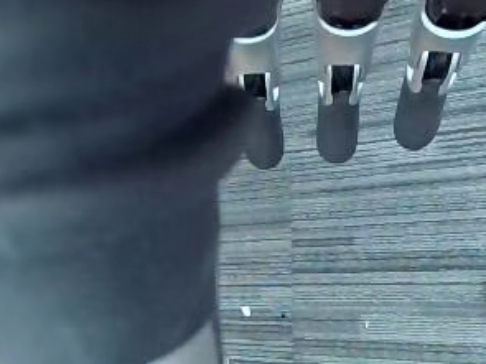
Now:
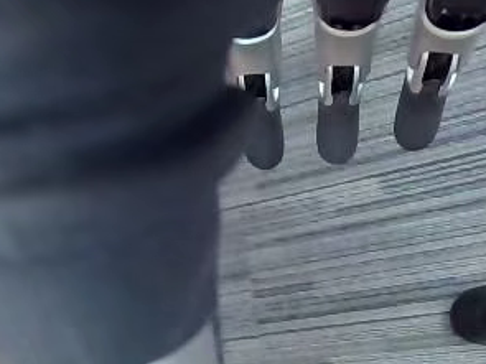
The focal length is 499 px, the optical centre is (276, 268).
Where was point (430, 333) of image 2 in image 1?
[468, 302]
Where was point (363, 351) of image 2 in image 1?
[396, 312]
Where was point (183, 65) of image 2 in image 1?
on the gripper
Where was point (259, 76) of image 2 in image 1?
on the gripper
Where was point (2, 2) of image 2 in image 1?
on the gripper
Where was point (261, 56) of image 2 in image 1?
on the gripper
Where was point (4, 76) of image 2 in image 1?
on the gripper
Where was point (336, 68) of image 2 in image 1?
on the gripper
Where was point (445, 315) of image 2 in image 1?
out of view
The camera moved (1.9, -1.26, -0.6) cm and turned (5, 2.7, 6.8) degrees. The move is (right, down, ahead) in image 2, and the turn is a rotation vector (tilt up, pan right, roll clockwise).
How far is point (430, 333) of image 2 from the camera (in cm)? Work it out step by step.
In image 1: (468, 302)
Lens distortion: small
Corrected for the turn = (468, 302) rotated by (-5, -2.7, -6.8) degrees = (448, 324)
Shift in x = 448 - 430 = 18 px
Pixels from centre = 448 - 276 = 172 px
Depth = (focal length * move right - pixels from centre * move ahead) / shift = (499 * 1.9 - 172 * (-0.6)) / 18 = (948.1 - (-103.2)) / 18 = 1051.3 / 18 = 58.4 cm
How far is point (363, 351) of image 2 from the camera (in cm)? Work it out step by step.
In image 1: (396, 312)
Lens distortion: small
Corrected for the turn = (396, 312) rotated by (-5, -2.7, -6.8) degrees = (379, 342)
Shift in x = 379 - 363 = 16 px
Pixels from centre = 379 - 276 = 103 px
Depth = (focal length * move right - pixels from centre * move ahead) / shift = (499 * 1.9 - 103 * (-0.6)) / 16 = (948.1 - (-61.8)) / 16 = 1009.9 / 16 = 63.1 cm
